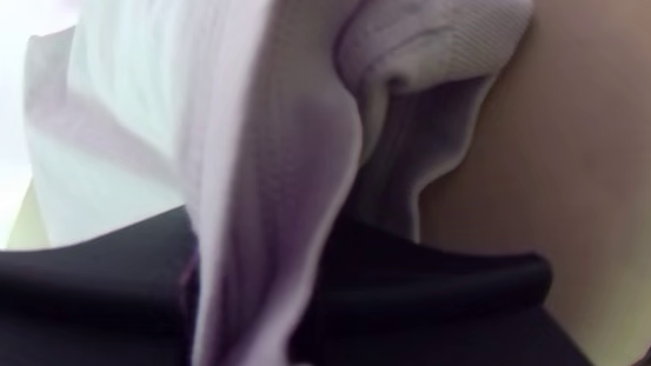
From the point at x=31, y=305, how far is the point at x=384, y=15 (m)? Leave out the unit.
0.074
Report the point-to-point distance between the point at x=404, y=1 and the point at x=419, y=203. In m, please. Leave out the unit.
0.049
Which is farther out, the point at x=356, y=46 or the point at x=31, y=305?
point at x=356, y=46
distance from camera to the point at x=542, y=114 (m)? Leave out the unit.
0.083
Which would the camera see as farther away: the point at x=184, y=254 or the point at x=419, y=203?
point at x=419, y=203
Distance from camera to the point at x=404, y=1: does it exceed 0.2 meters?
nope
